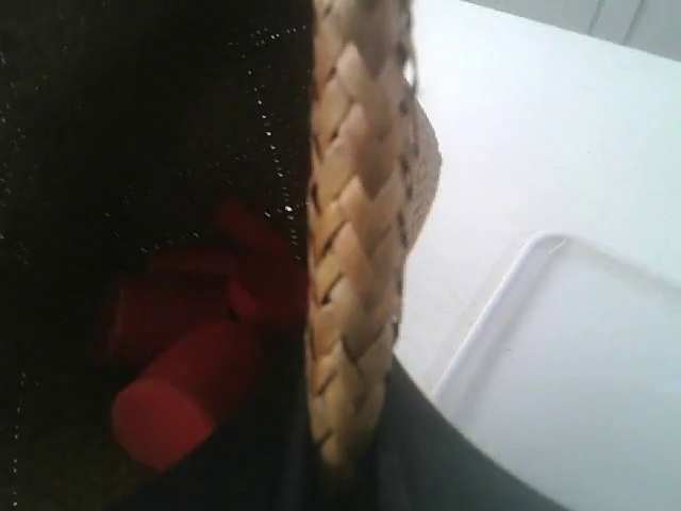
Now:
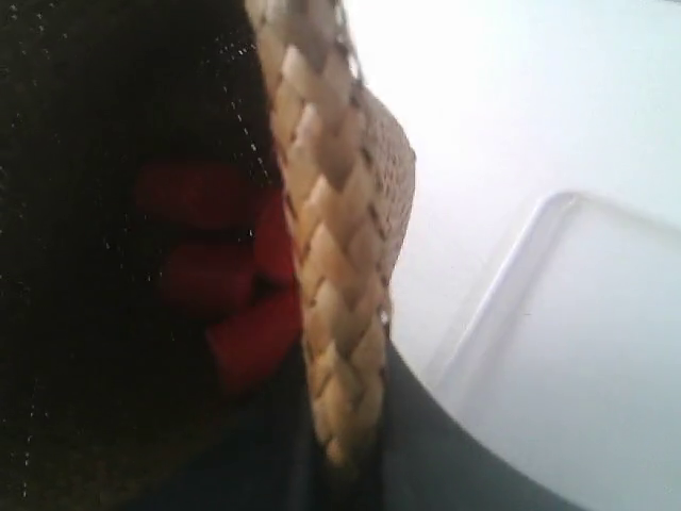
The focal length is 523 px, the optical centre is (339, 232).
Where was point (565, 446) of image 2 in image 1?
[563, 472]
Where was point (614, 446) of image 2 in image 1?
[610, 473]
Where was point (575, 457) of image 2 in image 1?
[572, 483]
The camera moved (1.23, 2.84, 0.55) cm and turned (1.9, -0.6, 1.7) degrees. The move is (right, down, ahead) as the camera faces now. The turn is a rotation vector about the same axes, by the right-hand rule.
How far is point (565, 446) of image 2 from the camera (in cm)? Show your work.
In image 1: (563, 472)
Lens distortion: small
With the camera's turn undone = (563, 472) rotated by (-1.9, 0.6, -1.7) degrees = (581, 487)
Parallax in y = 487 − 446 = 41 px
Pixels from centre = 487 − 232 = 255 px
Depth = (focal length × move down − pixels from centre × move ahead) / parallax = (523 × 2.84 − 255 × 0.55) / 41 = (1485.32 − 140.25) / 41 = 1345.07 / 41 = 32.8 cm
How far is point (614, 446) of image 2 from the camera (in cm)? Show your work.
In image 1: (610, 473)
Lens distortion: small
With the camera's turn undone = (610, 473) rotated by (-1.9, 0.6, -1.7) degrees = (629, 487)
Parallax in y = 487 − 446 = 41 px
Pixels from centre = 487 − 232 = 255 px
Depth = (focal length × move down − pixels from centre × move ahead) / parallax = (523 × 2.84 − 255 × 0.55) / 41 = (1485.32 − 140.25) / 41 = 1345.07 / 41 = 32.8 cm
